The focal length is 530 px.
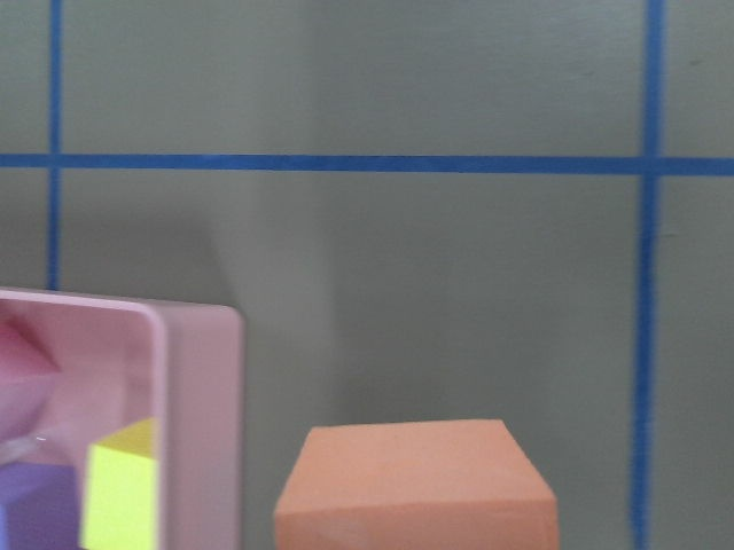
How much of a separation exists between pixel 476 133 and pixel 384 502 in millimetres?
247

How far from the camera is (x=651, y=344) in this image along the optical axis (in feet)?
0.97

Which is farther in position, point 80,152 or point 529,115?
point 80,152

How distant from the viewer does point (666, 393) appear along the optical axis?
0.29 meters

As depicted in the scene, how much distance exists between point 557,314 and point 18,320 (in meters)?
0.38

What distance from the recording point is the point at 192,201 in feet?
1.18

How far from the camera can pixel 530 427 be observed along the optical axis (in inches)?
12.26

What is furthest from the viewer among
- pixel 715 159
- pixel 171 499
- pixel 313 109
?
pixel 313 109

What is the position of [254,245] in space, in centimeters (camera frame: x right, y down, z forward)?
(-7.5, -1.8, 34.9)

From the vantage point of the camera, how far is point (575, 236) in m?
0.30

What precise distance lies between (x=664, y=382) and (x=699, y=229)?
0.284ft

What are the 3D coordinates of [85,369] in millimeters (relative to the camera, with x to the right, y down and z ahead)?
(-200, 68, 375)

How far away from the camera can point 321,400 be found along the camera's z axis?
1.115 feet

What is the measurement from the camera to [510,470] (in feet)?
0.43

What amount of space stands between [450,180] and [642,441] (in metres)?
0.19

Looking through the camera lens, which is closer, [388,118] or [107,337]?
[388,118]

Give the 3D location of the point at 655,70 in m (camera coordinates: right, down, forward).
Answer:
(0.160, -0.113, 0.293)

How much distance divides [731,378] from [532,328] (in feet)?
0.35

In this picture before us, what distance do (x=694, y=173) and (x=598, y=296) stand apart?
84 millimetres

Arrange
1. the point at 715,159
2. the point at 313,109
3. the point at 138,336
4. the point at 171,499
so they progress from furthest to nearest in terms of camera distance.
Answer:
1. the point at 138,336
2. the point at 313,109
3. the point at 715,159
4. the point at 171,499

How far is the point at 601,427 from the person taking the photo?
0.993 feet

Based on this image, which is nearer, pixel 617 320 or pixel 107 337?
pixel 617 320

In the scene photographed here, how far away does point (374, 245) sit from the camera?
1.086 feet
